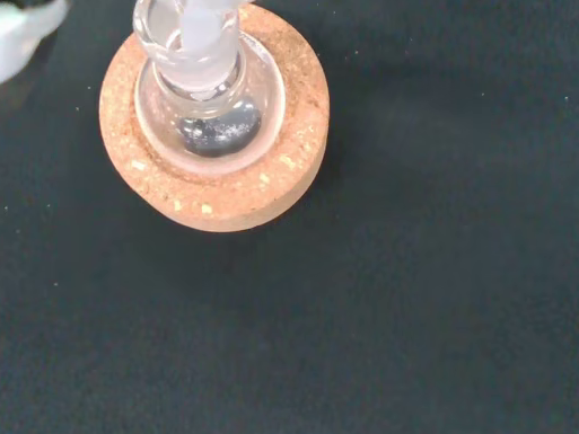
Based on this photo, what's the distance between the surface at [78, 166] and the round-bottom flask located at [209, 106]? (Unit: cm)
7.0

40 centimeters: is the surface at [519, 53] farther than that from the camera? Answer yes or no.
no

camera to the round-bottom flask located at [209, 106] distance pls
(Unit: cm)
21.5

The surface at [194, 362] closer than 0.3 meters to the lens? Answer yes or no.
yes

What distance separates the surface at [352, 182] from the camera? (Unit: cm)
25.4

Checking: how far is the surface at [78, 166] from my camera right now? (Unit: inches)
10.1

